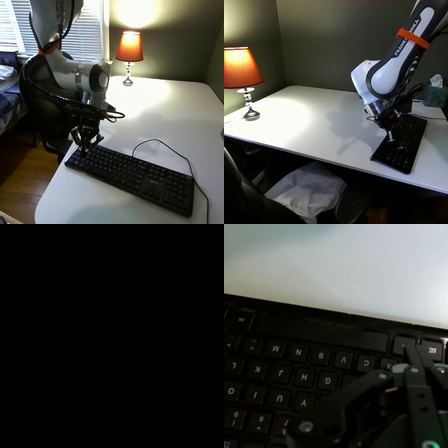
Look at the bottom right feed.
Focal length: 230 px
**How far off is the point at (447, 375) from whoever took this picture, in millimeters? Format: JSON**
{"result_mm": 115}

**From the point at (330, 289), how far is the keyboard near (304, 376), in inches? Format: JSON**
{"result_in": 3.5}

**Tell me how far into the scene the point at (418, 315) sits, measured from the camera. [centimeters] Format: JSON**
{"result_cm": 21.0}

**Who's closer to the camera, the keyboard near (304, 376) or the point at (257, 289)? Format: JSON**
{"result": "keyboard near (304, 376)"}

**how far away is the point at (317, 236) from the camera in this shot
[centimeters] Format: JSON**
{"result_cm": 24.5}

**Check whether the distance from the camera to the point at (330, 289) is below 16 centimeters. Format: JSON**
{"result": false}

